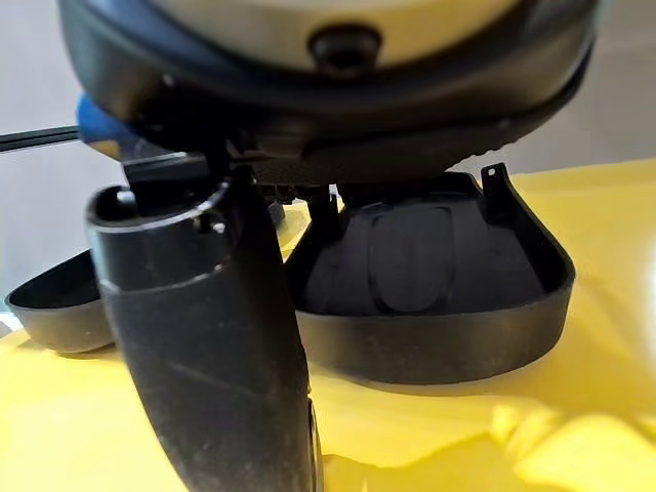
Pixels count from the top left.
The z-distance from the camera to the spot at x=414, y=110 is 5.4 cm.
From the camera, the spot at x=451, y=347 is more distant than the spot at x=272, y=464 by 7.2 cm.
The estimated depth of the spot at x=315, y=450 from the camera is 8.8 cm.
The spot at x=315, y=450 and the spot at x=19, y=287 are 29.7 cm apart.
For the spot at x=426, y=444 versus the spot at x=577, y=39, closer to the camera is the spot at x=577, y=39.
The distance between the camera and the spot at x=19, y=287 comes out to 25.1 cm.
